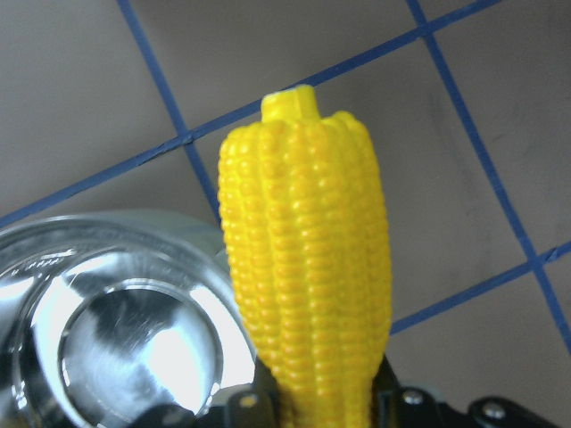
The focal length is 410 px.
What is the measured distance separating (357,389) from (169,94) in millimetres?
322

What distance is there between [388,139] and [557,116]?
0.157 metres

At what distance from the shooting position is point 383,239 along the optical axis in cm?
13.1

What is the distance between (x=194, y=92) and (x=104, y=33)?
96 millimetres

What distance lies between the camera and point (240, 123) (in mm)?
374

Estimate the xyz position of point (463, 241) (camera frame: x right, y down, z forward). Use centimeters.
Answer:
(16.1, 2.4, 37.8)

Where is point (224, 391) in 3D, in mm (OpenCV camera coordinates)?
(-18, 51, 119)

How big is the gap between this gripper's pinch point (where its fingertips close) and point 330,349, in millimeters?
42

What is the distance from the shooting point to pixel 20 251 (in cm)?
26.4

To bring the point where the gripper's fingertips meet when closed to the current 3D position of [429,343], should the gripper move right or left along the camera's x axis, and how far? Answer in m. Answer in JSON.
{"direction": "right", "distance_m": 0.118}

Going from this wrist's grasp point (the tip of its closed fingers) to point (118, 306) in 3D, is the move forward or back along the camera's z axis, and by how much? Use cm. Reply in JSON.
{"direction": "forward", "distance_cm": 16.7}

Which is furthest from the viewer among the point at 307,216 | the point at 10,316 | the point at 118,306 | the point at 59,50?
the point at 59,50

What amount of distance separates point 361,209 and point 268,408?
6.2cm

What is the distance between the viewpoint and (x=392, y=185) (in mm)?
377

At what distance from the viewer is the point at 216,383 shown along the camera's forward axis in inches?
12.93

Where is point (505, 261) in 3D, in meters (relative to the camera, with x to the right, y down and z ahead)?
(0.200, 0.042, 0.379)

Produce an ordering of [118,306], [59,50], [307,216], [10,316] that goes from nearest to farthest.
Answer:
[307,216] < [10,316] < [118,306] < [59,50]

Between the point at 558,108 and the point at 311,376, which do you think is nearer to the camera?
the point at 311,376

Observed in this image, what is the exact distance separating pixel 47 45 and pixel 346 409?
1.311 ft

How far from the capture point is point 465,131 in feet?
1.237

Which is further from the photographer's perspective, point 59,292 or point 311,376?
point 59,292

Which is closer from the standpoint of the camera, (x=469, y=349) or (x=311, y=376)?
(x=311, y=376)

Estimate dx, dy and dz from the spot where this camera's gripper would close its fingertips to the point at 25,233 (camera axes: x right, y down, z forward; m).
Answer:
(-0.173, -0.047, 0.094)

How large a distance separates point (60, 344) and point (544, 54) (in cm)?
48.5

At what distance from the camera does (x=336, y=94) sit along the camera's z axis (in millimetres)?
375

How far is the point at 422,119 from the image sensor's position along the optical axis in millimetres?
376

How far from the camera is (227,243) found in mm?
133
